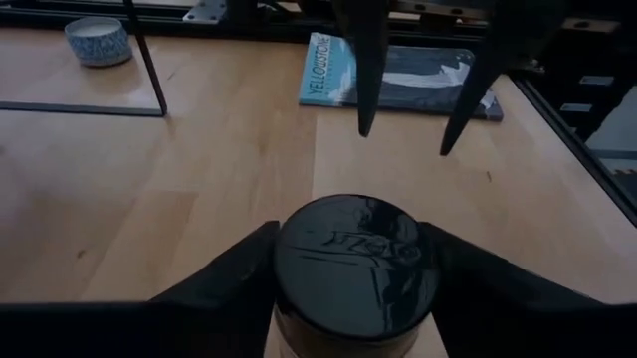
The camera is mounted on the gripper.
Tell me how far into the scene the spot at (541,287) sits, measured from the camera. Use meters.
0.063 meters
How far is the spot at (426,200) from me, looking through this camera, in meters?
0.252 meters
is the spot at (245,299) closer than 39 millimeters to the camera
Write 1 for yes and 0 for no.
0
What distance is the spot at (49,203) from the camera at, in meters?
0.232 meters
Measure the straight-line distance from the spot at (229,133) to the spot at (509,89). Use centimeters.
33.8 centimeters
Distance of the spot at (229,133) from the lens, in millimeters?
300 millimeters
